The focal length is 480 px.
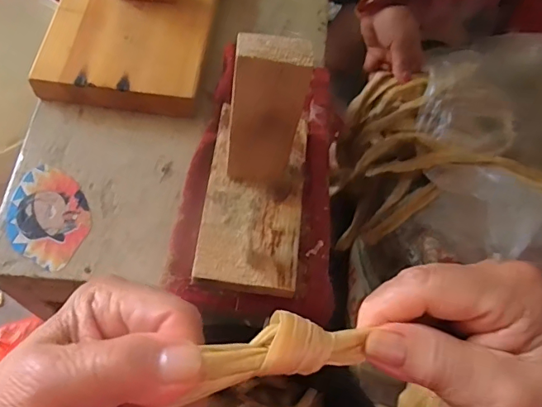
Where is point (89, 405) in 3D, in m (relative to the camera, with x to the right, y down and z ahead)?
(-0.058, 0.064, 0.148)

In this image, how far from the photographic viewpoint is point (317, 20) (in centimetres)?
45.2

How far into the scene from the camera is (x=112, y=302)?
17.8cm

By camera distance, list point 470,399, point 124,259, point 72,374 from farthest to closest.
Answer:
1. point 124,259
2. point 470,399
3. point 72,374

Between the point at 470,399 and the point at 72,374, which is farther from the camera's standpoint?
the point at 470,399

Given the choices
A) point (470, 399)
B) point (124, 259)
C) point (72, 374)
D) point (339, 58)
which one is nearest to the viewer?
point (72, 374)

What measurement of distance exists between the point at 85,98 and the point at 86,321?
0.834ft

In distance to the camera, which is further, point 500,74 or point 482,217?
point 500,74

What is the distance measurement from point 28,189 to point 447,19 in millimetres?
551

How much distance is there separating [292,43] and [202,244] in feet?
0.47

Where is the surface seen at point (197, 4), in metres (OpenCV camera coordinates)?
(-0.065, -0.175, 0.415)

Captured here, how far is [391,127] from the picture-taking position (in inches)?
23.79

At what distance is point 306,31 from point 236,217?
0.700 ft

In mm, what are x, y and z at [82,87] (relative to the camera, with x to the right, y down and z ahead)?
(-151, -93, 371)

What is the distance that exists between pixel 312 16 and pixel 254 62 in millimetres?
228

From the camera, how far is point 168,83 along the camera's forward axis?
1.234ft

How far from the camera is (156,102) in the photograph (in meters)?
0.38

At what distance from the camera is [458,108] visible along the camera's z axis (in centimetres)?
58.3

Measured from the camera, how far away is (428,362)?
0.597 ft

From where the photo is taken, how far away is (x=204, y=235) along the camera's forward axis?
12.75 inches

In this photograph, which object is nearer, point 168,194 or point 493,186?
point 168,194

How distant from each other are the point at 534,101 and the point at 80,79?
0.58 meters

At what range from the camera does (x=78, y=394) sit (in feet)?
0.48
